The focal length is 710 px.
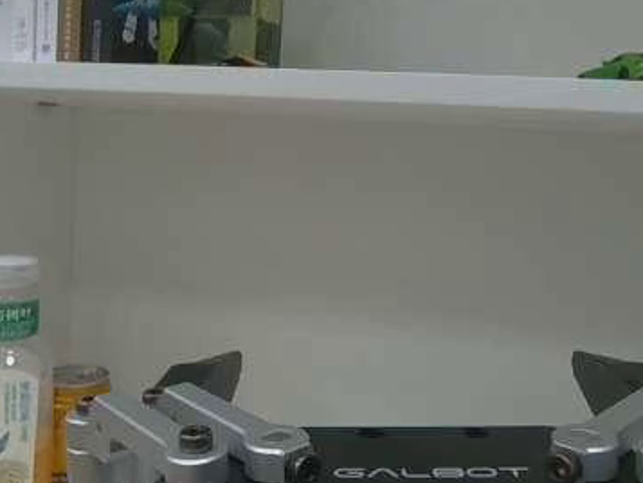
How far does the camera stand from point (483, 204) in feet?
2.08

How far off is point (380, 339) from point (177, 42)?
1.060 feet

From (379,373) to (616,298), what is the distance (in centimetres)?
22.9

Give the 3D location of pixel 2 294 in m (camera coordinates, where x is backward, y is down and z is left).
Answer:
(-0.529, 0.038, 0.229)

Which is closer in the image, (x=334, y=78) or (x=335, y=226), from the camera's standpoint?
(x=334, y=78)

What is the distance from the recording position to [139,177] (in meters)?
0.73

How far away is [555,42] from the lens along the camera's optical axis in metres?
0.60

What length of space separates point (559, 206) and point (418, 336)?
6.92 inches

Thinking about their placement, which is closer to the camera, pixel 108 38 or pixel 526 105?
pixel 526 105

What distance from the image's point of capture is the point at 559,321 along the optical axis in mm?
625

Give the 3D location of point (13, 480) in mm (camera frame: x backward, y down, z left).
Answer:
(-535, 171, 221)

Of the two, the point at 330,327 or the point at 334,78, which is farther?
the point at 330,327

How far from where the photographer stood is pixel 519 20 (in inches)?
23.90

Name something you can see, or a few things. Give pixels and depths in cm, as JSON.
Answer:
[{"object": "shelf lip", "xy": [629, 98], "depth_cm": 37.2}]

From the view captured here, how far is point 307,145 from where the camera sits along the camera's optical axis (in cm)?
67.5

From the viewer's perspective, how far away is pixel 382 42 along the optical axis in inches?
25.42

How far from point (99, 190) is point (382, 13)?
340 millimetres

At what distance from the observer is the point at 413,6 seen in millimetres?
633
